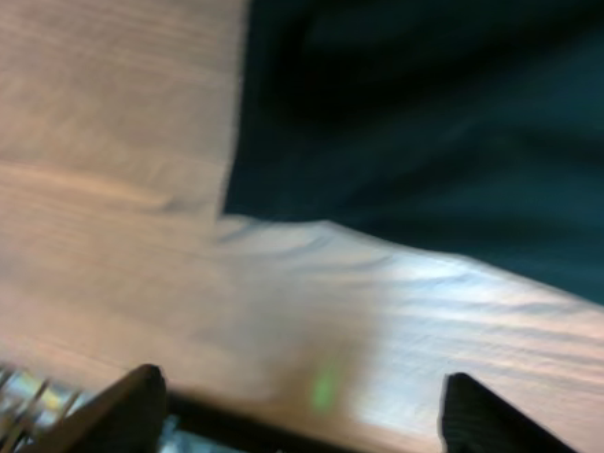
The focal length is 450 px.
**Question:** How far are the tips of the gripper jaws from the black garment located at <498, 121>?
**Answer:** roughly 0.105 m

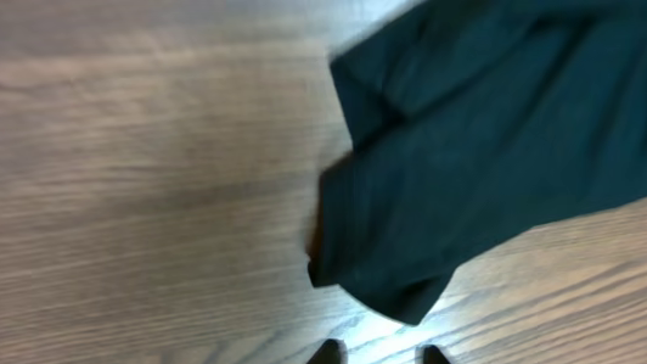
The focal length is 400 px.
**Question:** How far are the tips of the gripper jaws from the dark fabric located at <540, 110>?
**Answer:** roughly 0.156 m

